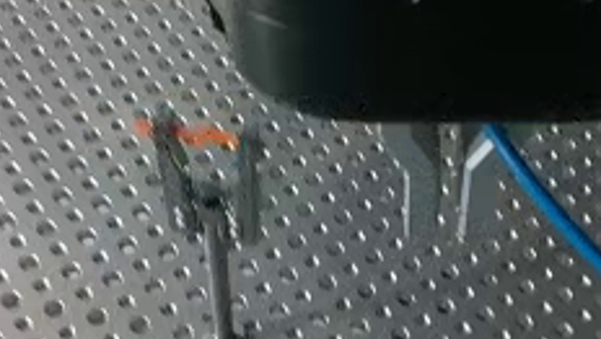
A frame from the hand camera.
What's the camera depth reading for pixel (226,283)?
Answer: 31.8cm
Estimate the extra distance from the camera to pixel (433,280) compared with the orange-tabbed fork clip at (218,221).
Answer: 11.6cm
Is pixel (68,156) nearer to the point the photo was taken from than pixel (172,197)? Write 1 for yes and 0 for no.
Answer: 0
